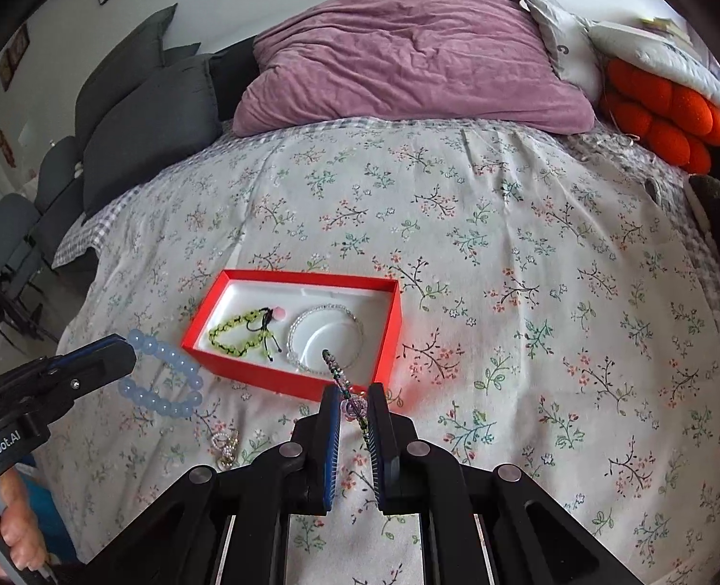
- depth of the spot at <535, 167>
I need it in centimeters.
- 33 cm
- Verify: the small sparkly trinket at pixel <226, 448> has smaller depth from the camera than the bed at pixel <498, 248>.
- yes
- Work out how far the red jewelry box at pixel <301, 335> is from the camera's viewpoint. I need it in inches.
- 9 in
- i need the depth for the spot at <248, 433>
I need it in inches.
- 9 in
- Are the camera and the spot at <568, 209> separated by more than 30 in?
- no
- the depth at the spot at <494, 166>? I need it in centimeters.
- 34 cm
